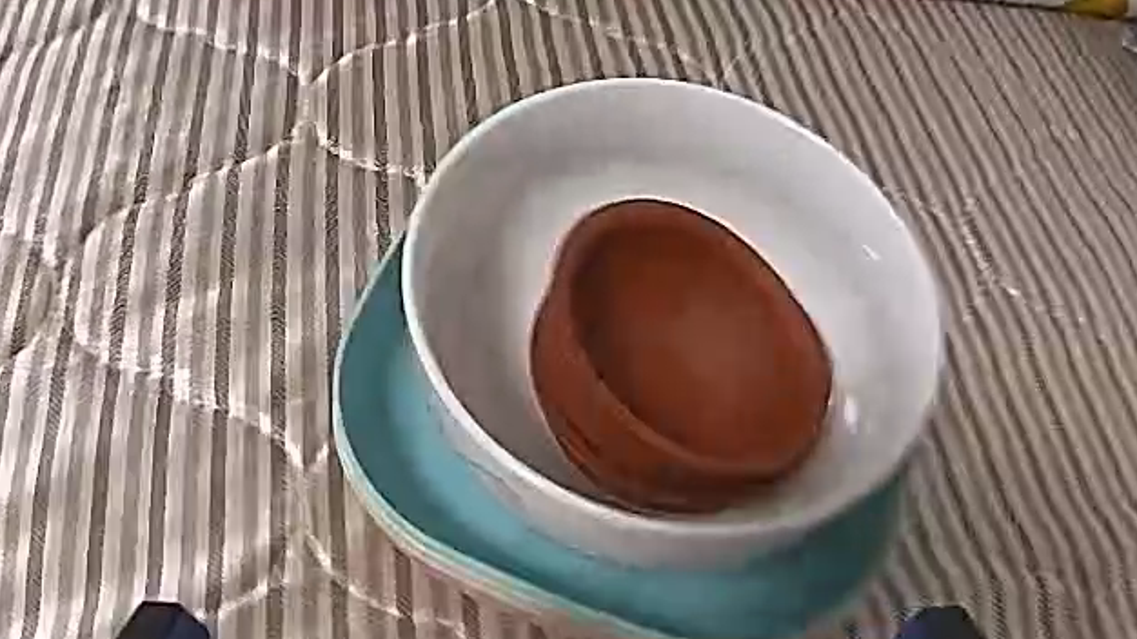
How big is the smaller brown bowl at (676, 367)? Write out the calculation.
Physical size ≈ 7.0 cm
Edge pixels: (574, 228), (762, 491)
Size in the image = √((762 - 574)² + (491 - 228)²) = 323 px
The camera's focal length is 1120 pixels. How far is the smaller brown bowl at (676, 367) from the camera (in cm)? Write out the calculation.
Depth = focal length × physical size / size in the image = 1120 × 7.0 / 323 = 24.3 cm
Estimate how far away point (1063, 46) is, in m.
0.469
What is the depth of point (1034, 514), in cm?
30.7
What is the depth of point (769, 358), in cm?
26.2
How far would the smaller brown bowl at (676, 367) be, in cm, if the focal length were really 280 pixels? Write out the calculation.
Depth = focal length × physical size / size in the image = 280 × 7.0 / 323 = 6.1 cm
